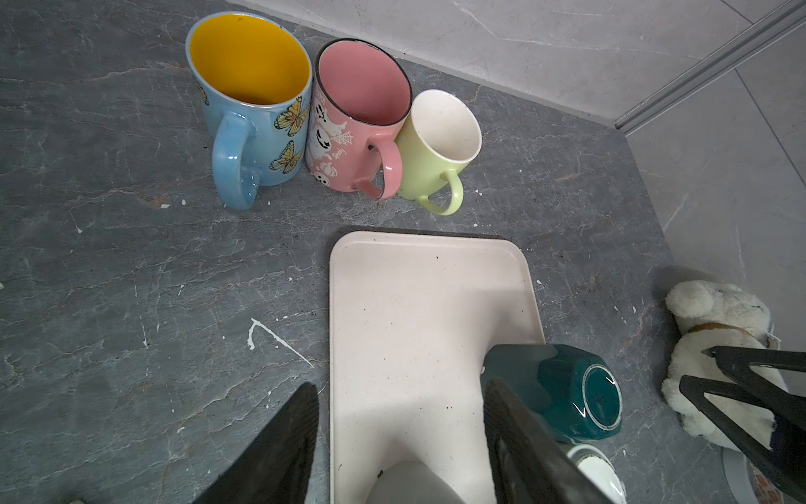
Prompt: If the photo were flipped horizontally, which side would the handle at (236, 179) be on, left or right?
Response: Right

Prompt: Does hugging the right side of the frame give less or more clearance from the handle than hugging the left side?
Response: More

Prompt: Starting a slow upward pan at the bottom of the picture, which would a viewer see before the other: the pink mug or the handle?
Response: The handle

